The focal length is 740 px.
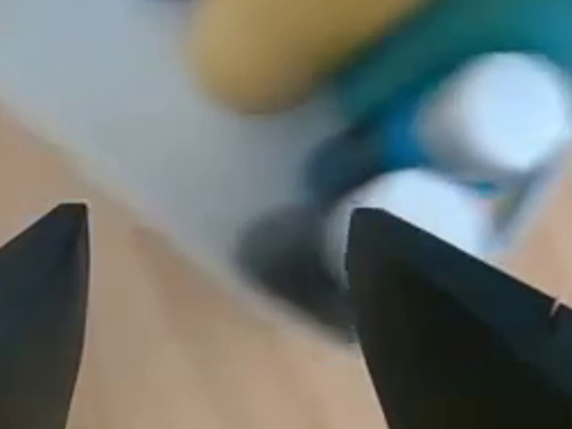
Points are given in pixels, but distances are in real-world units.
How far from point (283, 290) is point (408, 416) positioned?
160 millimetres

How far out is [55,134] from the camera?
0.776 feet

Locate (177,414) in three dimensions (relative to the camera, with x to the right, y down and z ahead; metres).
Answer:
(-0.036, 0.064, 0.239)

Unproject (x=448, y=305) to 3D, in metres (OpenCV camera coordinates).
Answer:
(0.017, 0.009, 0.082)

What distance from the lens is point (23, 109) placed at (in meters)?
0.235

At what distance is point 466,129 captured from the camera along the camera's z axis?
167 millimetres

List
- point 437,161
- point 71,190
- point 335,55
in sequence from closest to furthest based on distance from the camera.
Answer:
point 437,161
point 335,55
point 71,190

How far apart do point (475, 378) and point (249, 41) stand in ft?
0.510

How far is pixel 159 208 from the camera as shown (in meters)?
0.244

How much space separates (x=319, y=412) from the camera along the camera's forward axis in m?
0.252

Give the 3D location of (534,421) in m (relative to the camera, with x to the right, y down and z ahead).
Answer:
(0.021, 0.018, 0.070)

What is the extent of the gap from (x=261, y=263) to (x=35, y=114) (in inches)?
3.59

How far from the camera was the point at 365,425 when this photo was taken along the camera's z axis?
256 millimetres

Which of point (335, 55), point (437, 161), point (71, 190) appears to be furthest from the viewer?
point (71, 190)

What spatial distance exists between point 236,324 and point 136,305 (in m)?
0.034

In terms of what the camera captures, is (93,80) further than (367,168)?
Yes

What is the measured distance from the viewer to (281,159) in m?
0.258

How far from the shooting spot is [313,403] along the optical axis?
252 millimetres

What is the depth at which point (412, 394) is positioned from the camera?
3.61 inches

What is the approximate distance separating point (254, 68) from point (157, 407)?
11.2 cm

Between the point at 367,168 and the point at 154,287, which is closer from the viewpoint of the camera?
the point at 367,168

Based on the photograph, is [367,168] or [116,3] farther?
[116,3]

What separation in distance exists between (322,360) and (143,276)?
0.066 metres
